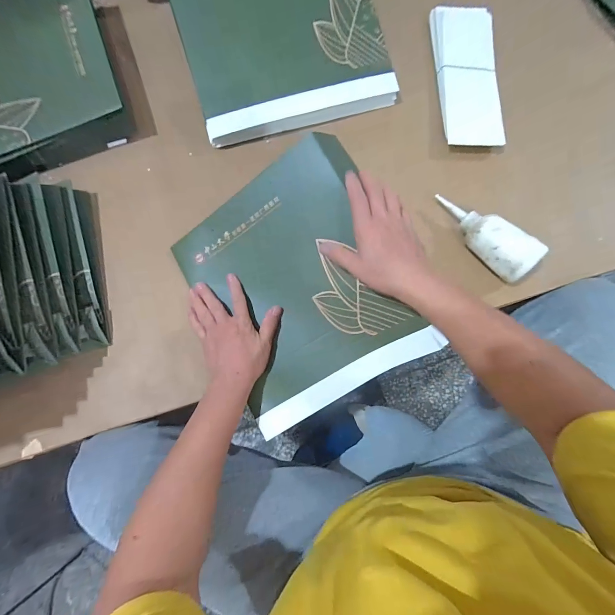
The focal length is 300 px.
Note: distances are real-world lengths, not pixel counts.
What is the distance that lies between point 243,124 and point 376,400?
0.912 m

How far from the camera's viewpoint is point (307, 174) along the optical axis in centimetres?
40.4

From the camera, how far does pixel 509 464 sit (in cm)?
39.0

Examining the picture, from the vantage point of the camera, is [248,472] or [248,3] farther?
[248,3]

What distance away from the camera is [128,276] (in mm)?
473

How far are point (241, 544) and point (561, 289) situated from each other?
55.8 centimetres

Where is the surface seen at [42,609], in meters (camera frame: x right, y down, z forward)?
(-0.742, 0.846, 0.853)

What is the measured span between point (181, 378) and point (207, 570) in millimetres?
236

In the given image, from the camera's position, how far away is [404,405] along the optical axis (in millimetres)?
1067

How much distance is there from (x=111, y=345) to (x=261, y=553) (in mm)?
341

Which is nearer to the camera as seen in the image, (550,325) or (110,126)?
(550,325)

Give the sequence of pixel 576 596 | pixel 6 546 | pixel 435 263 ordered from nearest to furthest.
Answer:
1. pixel 576 596
2. pixel 435 263
3. pixel 6 546

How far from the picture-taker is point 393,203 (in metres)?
0.358

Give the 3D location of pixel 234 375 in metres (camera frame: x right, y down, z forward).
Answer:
(-0.092, 0.087, 0.385)

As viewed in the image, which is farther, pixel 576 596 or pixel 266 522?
pixel 266 522

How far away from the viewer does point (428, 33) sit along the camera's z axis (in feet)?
1.827

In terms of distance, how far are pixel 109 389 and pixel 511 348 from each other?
49.7 cm

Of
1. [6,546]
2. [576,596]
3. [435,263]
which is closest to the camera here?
[576,596]

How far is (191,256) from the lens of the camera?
0.455m

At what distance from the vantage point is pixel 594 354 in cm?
38.4

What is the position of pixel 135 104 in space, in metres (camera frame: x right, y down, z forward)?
(-0.301, -0.355, 0.534)

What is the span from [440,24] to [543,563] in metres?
0.759

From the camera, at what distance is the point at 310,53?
51.2 cm
